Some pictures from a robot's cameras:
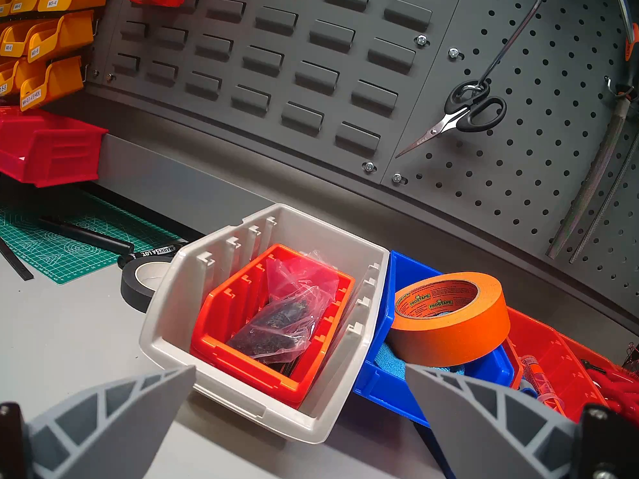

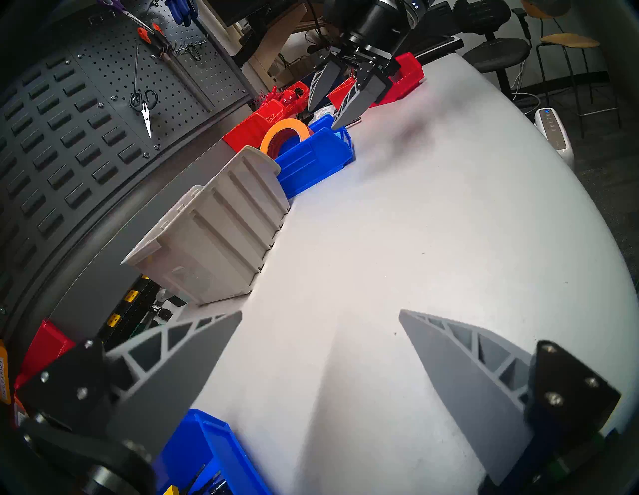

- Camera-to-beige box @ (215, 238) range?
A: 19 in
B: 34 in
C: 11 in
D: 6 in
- C
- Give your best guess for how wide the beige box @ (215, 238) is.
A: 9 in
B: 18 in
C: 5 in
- A
